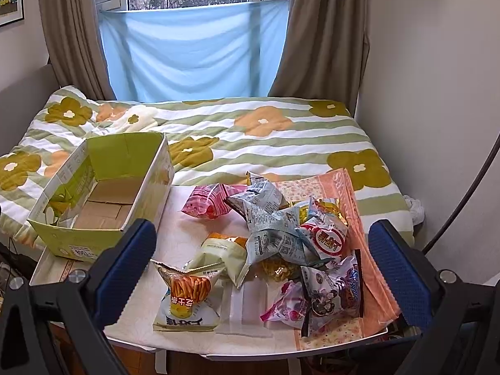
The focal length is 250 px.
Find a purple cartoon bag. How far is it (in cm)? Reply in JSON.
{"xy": [334, 293], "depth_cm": 28.9}
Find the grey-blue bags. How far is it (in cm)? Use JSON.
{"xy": [272, 232], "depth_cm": 36.9}
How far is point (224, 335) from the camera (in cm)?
29.6
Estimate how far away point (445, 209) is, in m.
0.746
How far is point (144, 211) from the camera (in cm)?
39.9
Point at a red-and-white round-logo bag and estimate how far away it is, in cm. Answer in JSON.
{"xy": [328, 236], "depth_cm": 38.3}
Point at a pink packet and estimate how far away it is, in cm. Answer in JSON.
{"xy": [207, 201], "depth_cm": 45.4}
